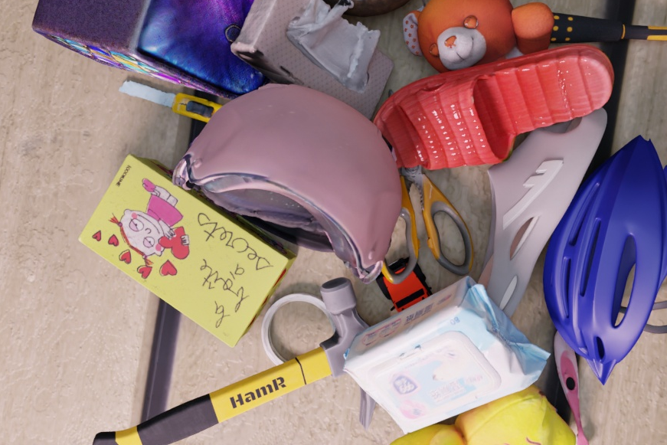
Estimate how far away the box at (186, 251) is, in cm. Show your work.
Opposite edges: (106, 189), (267, 302)
True size ≈ 22.6 cm
Size in the image = √((267 − 106)² + (302 − 189)²) = 197 px
Focal length ≈ 700 px
Distance = focal length × true size ÷ size in the image = 700 × 22.6 ÷ 197 = 80.3 cm
